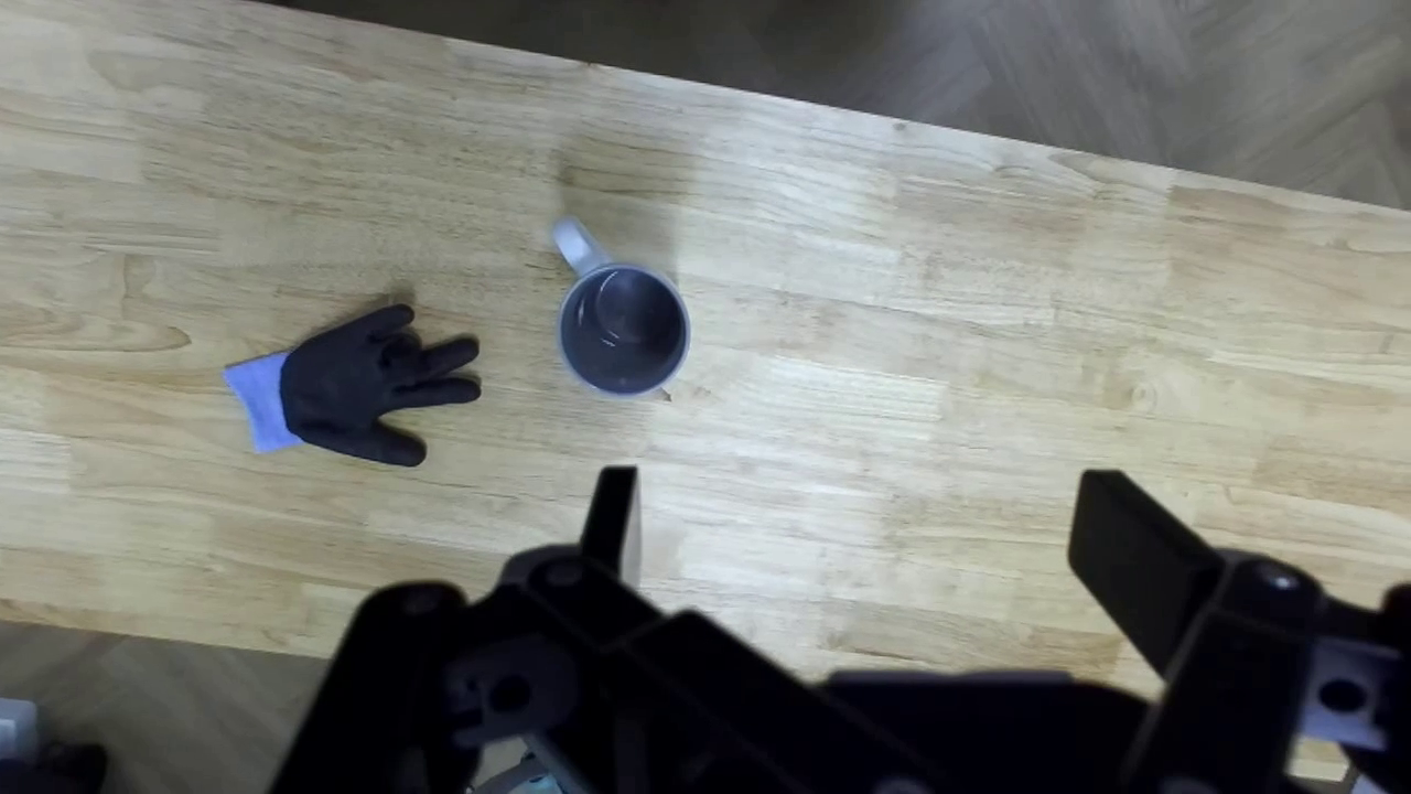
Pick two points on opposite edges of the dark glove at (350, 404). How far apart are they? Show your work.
True span ≈ 19.0 cm
Endpoints: (253, 443), (476, 356)
Apparent span = √((476 − 253)² + (443 − 356)²) = 239 px
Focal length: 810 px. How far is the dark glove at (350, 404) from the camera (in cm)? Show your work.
Distance = focal length × true span ÷ apparent span = 810 × 19.0 ÷ 239 = 64.4 cm
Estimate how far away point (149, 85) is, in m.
0.570
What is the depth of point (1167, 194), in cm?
61.8
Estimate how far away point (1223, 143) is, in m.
1.281
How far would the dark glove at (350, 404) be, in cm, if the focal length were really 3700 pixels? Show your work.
Distance = focal length × true span ÷ apparent span = 3700 × 19.0 ÷ 239 = 294.1 cm
